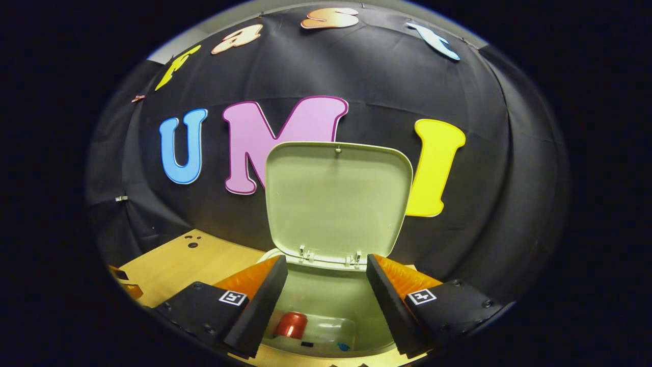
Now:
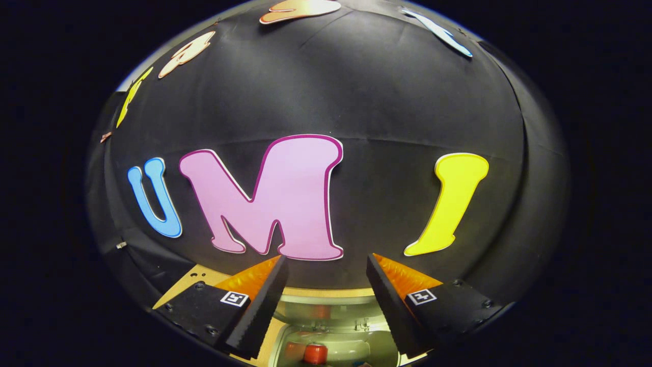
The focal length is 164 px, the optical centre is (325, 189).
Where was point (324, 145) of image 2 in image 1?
[336, 103]
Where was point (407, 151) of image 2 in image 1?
[393, 113]
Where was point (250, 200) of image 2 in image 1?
[276, 137]
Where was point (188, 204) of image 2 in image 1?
[217, 145]
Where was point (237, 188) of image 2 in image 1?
[268, 129]
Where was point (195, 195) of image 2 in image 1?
[228, 137]
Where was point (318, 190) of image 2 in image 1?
[328, 133]
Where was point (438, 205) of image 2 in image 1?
[422, 159]
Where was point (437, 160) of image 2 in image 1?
[416, 121]
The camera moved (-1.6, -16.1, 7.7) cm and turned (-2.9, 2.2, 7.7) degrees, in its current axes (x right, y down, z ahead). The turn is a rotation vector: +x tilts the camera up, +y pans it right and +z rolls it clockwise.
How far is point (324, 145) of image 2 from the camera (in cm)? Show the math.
Same point in image 1: (336, 103)
Lens distortion: too large to triangulate
Depth ≈ 23.2 cm
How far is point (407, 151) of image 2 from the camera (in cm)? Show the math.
Same point in image 1: (393, 113)
Lens distortion: too large to triangulate
Depth ≈ 22.7 cm
